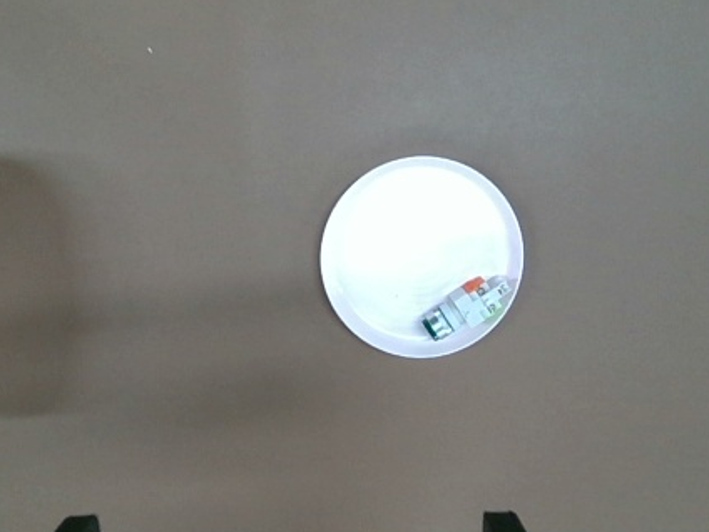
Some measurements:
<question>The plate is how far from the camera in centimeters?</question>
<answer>About 60.2 centimeters</answer>
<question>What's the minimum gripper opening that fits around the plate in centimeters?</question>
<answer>About 18.7 centimeters</answer>
